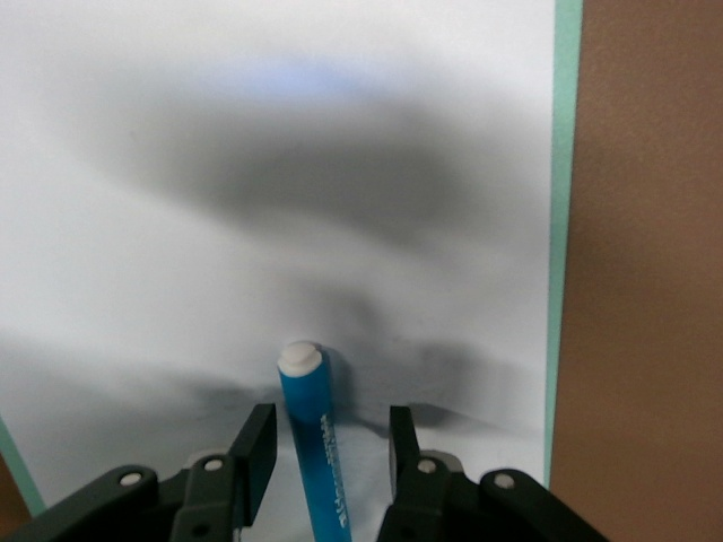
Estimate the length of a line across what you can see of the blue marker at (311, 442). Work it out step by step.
True size: about 1.4 cm
Endpoints: (295, 445), (335, 440)
Size in pixels = sqrt((335 - 295)^2 + (445 - 440)^2) = 40 px
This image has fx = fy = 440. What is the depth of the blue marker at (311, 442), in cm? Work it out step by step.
Distance = focal length * true size / size in pixels = 440 * 1.4 / 40 = 15.4 cm
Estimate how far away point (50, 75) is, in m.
0.13
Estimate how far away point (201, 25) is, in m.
0.12
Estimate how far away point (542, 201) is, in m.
0.14
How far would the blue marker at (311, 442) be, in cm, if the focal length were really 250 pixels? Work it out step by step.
Distance = focal length * true size / size in pixels = 250 * 1.4 / 40 = 8.8 cm
